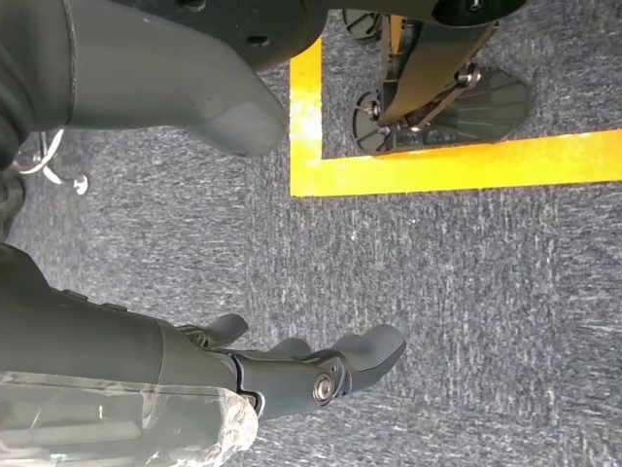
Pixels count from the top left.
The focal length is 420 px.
Pixel (86,144) has a depth from the camera of 34.9 inches.
Along the camera's viewing axis, pixel (111,178) is 33.4 inches out.
The z-distance from the camera to pixel (389,193) is 22.9 inches.
The distance from the camera to pixel (250,218) is 27.2 inches.
In camera coordinates, pixel (291,272) has a depth of 25.8 inches.
From the look of it, pixel (484,301) is 20.8 inches from the camera.
In camera coordinates, pixel (128,209) has a depth of 32.5 inches.
